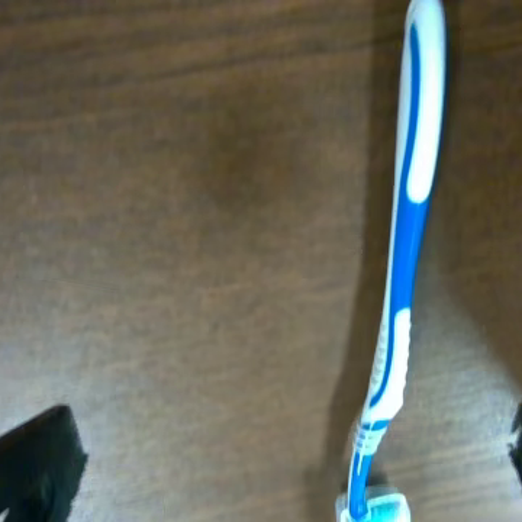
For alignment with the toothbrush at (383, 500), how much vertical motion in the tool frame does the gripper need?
down: 7.3 centimeters

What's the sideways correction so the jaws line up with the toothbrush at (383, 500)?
right: 2.8 centimeters

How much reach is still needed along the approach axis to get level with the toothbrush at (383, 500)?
approximately 3.8 centimeters

